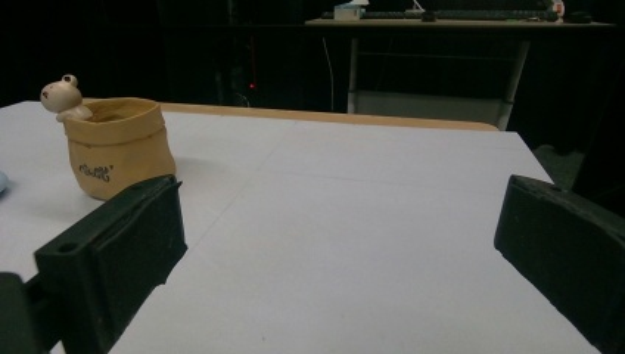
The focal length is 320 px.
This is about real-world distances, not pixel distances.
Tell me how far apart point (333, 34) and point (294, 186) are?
0.912 m

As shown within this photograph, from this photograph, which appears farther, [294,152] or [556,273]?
[294,152]

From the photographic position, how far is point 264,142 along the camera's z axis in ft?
1.300

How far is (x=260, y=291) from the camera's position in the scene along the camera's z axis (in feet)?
0.641

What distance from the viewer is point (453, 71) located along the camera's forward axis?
1.585 meters

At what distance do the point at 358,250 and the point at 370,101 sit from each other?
62.46 inches

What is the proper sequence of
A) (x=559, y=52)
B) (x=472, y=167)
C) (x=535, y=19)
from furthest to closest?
(x=559, y=52), (x=535, y=19), (x=472, y=167)

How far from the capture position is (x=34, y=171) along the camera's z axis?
0.341 meters

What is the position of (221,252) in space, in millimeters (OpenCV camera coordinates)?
(-64, 54, 226)

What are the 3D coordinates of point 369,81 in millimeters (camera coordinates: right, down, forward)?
(304, -502, 1692)

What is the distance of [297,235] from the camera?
9.49 inches

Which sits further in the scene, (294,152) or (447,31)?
(447,31)

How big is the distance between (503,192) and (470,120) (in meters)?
1.503

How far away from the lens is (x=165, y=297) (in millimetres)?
193

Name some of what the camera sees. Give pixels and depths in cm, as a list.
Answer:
- pot [117,151]: 25.6 cm

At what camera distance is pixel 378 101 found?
67.26 inches

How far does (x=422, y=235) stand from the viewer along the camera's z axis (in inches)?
9.27

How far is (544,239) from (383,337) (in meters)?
0.118
